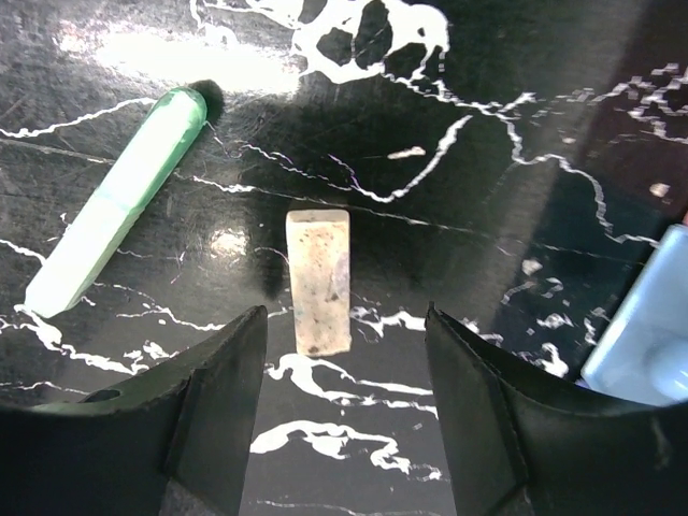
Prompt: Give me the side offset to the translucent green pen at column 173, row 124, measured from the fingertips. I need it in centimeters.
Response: 4.5 centimeters to the left

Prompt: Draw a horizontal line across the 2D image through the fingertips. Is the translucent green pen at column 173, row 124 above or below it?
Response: above

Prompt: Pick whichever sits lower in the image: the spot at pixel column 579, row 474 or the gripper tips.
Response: the spot at pixel column 579, row 474

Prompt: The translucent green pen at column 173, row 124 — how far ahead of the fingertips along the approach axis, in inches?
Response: 0.8 inches

